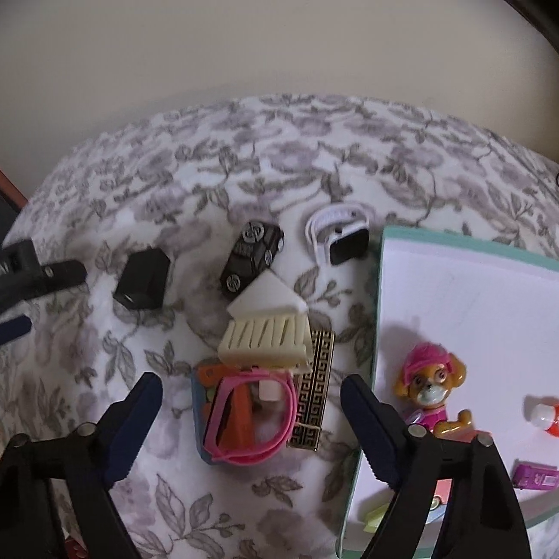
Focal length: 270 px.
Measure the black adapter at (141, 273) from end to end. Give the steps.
Physical size ≈ 5.7 cm
Edges: (136, 310), (146, 248)
Apparent size = √((146 − 136)² + (310 − 248)²) = 63 px
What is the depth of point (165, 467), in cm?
17.2
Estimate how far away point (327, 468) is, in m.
0.147
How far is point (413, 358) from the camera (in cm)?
13.2
